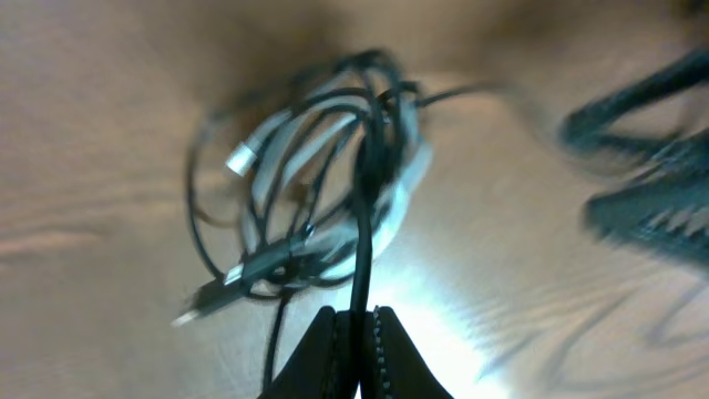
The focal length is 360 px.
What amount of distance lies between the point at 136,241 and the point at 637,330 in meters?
0.398

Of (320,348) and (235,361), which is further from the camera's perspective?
(235,361)

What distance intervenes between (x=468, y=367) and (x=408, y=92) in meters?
0.216

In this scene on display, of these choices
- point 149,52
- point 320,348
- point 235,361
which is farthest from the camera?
point 235,361

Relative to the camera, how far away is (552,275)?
28.5cm

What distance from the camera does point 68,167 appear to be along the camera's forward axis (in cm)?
23.5

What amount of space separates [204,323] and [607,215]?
249 millimetres

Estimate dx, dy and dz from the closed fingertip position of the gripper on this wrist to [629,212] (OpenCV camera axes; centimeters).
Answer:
(9.8, -2.9, 3.1)

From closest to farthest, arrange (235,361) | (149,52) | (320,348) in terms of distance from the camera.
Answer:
(320,348) → (149,52) → (235,361)

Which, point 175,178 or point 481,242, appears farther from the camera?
point 481,242

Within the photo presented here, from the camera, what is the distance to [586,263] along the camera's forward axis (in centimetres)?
28.8

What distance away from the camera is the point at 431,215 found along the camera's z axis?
0.269 meters

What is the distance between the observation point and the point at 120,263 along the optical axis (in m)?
0.244

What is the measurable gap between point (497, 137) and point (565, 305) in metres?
0.147

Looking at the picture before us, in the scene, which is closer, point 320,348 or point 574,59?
point 320,348

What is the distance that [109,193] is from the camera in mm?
240

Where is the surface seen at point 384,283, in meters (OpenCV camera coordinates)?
(0.021, 0.062, 0.268)

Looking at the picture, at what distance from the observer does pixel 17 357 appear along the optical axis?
0.788 feet

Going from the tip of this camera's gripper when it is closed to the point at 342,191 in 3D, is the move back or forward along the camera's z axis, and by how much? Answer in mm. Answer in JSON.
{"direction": "forward", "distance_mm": 164}

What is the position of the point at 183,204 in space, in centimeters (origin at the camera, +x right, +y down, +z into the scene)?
(-11.9, 0.3, 24.6)

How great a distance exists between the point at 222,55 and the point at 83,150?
11.1 centimetres

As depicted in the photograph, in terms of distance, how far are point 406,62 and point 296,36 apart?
79mm

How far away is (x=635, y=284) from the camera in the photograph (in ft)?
0.968

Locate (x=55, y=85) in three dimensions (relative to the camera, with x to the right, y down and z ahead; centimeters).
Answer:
(-19.6, -7.4, 23.1)

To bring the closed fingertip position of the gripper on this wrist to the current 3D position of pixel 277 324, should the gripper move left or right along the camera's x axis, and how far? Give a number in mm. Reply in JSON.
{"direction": "left", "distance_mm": 57}

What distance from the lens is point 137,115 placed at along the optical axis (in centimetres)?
23.8

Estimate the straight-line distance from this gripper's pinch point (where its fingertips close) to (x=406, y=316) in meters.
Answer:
0.189
